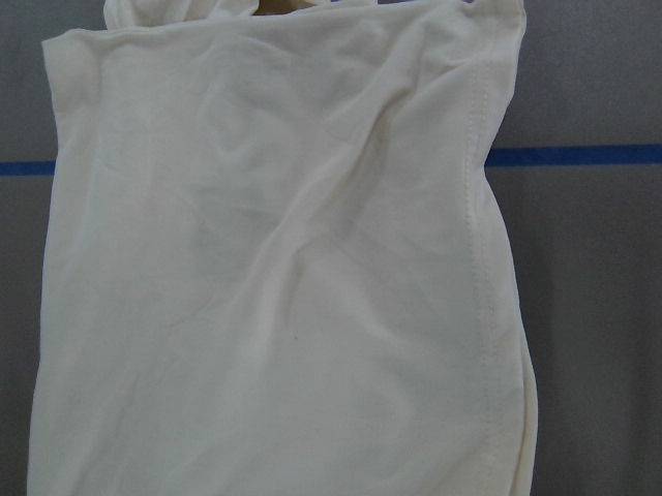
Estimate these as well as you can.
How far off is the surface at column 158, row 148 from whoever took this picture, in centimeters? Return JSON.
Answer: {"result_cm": 30.4}
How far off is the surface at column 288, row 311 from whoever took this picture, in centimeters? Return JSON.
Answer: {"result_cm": 27.7}
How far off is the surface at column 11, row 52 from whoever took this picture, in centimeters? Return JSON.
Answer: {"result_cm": 35.1}
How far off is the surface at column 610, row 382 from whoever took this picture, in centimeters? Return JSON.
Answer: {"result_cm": 23.9}
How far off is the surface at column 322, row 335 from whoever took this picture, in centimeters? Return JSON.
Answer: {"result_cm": 27.0}
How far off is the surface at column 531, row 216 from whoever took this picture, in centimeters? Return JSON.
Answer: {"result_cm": 25.2}
